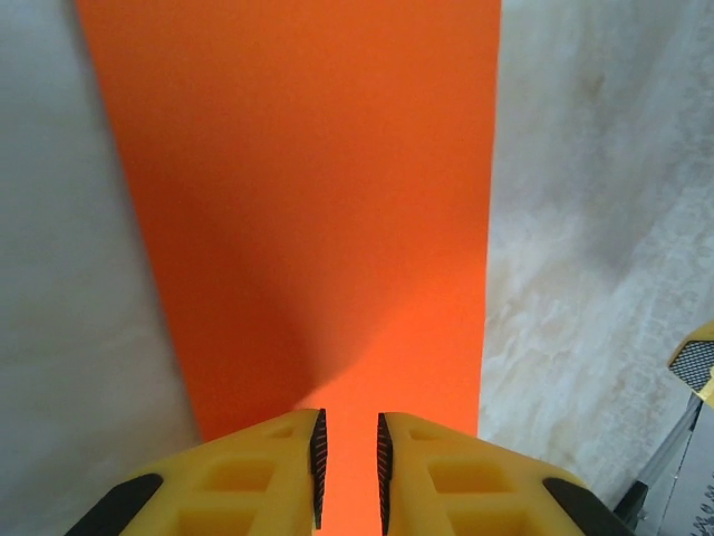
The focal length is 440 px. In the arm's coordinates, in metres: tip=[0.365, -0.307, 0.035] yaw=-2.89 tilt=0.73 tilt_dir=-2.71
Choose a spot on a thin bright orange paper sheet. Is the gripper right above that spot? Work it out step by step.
Thin bright orange paper sheet: pixel (306, 140)
Where the gripper would land: (306, 396)
Gap right in the picture ≈ 0.001 m
Gap up in the picture ≈ 0.059 m
Picture right, in the arm's axes = (cos(yaw), sin(yaw)) = (cos(-2.89), sin(-2.89)) = (-0.969, -0.249)
Picture up, in the arm's axes = (-sin(yaw), cos(yaw)) = (0.249, -0.969)
Move = gap right × picture right + gap up × picture up = 0.001 × (-0.969, -0.249) + 0.059 × (0.249, -0.969) = (0.014, -0.057) m
Target = tip + move = (0.365, -0.307) + (0.014, -0.057) = (0.379, -0.364) m
Length of the move = √(0.014² + (-0.057)²) = 0.059 m
Lined up (within 0.02 m)? 0.059 ≥ 0.02, so no
